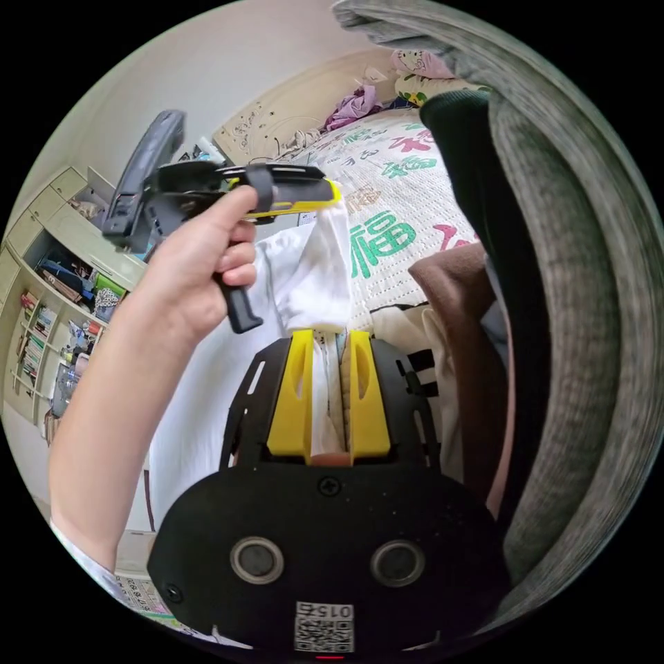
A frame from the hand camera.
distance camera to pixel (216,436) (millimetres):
224
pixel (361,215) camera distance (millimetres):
281
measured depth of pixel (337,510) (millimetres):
38
